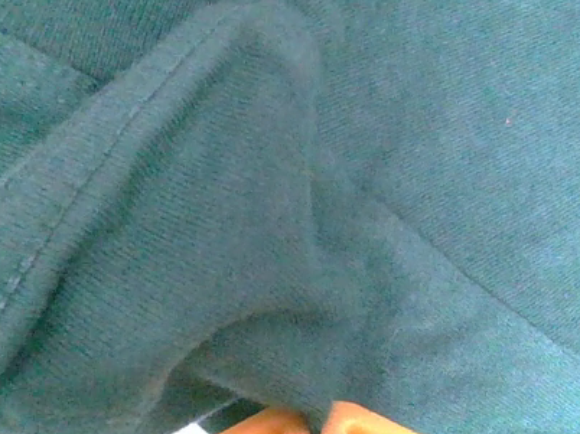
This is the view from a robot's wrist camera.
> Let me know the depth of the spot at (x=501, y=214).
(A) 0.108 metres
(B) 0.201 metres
A
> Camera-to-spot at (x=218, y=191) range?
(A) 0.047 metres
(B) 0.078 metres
B
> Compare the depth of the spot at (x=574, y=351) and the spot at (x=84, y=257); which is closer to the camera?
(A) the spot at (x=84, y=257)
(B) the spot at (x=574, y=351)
A
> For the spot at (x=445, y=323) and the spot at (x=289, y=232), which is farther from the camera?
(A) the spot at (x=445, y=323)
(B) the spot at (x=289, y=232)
A
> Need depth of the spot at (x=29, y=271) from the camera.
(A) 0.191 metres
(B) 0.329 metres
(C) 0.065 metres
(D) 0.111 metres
C
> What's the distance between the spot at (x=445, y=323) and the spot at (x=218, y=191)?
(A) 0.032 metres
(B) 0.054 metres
B
